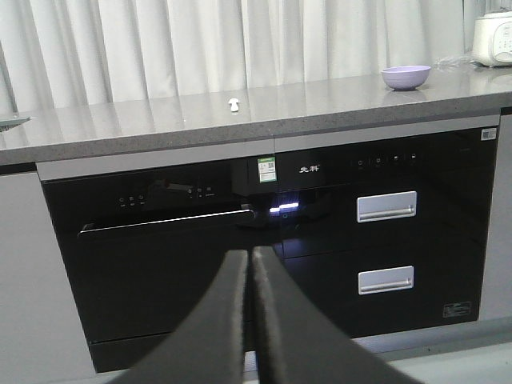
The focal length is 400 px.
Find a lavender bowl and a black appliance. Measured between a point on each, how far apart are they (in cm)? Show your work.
Lavender bowl: pixel (406, 78), depth ≈ 110.6 cm
Black appliance: pixel (374, 224), depth ≈ 110.5 cm
Difference across the image ≈ 41.6 cm
Depth difference = 110.6 - 110.5 = 0.1 cm
Straight-line distance = √(difference across the image² + depth difference²) = √(41.6² + 0.1²) = 41.6 cm
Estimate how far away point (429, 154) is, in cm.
104.7
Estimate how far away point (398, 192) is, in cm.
107.8
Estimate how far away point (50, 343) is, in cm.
112.9
